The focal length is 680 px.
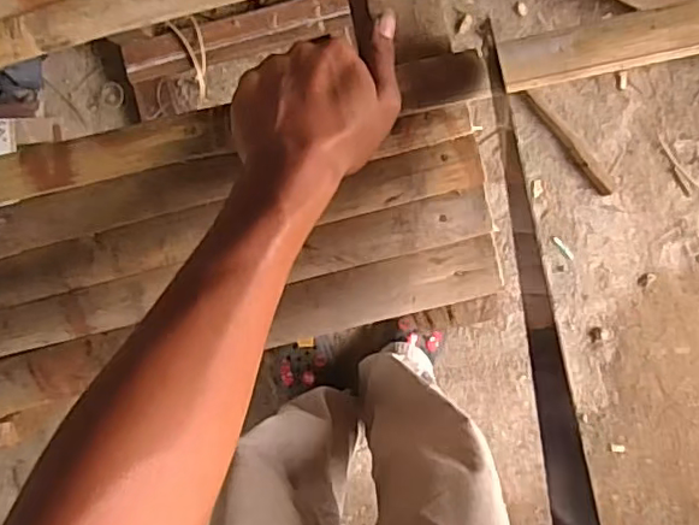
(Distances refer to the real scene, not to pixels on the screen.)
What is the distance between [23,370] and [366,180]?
0.870ft

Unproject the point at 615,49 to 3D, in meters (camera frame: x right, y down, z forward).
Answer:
(0.162, -0.133, 0.426)

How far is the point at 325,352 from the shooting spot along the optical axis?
1208 millimetres

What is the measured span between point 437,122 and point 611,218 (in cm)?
87.4

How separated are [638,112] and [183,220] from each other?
991 millimetres

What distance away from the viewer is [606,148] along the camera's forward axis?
1.207 m

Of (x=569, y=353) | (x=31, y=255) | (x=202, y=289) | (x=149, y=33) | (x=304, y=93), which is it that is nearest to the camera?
(x=202, y=289)

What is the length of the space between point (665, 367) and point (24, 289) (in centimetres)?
112.4

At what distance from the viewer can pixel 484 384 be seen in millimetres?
1256

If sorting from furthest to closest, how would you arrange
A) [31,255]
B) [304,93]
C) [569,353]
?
[569,353], [31,255], [304,93]

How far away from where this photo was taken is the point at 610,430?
1.264 metres

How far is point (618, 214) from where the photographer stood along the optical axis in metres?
1.221

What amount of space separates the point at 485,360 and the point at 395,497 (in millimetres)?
469

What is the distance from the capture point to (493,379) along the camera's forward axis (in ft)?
4.124

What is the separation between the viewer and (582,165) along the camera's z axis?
119.6 cm

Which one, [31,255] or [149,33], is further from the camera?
[149,33]

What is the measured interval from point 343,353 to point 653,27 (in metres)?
0.865

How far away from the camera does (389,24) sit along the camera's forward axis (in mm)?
424

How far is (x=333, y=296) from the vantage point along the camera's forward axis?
46.0cm

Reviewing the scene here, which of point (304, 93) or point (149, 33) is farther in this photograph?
point (149, 33)

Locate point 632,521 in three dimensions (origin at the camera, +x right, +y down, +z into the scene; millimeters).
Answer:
(488, 446, 1285)

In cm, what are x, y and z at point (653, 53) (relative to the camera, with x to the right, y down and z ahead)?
(18.5, -13.0, 42.6)
